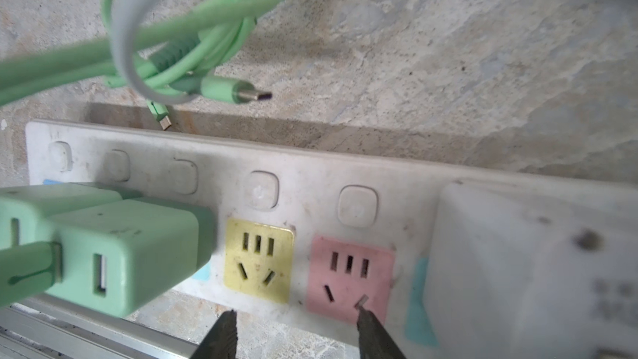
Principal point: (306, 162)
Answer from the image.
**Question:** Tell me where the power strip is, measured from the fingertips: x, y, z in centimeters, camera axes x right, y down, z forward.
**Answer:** (0.2, -5.3, 1.0)

